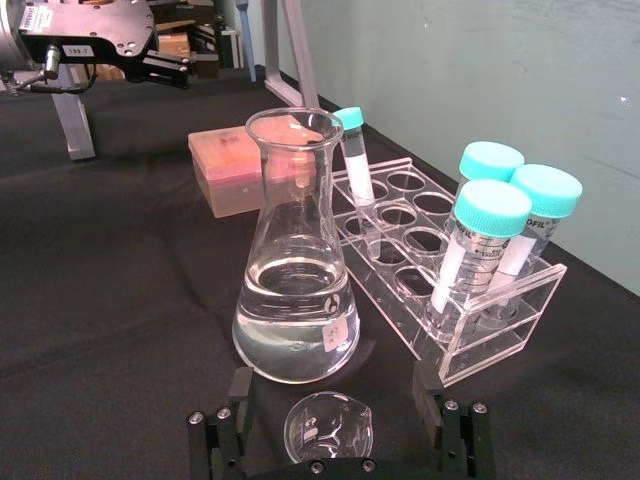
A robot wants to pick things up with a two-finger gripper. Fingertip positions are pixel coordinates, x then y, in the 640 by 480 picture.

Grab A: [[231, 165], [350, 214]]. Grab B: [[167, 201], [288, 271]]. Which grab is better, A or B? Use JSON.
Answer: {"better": "A", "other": "misses"}

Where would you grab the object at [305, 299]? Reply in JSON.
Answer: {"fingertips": [[224, 197], [363, 199]]}

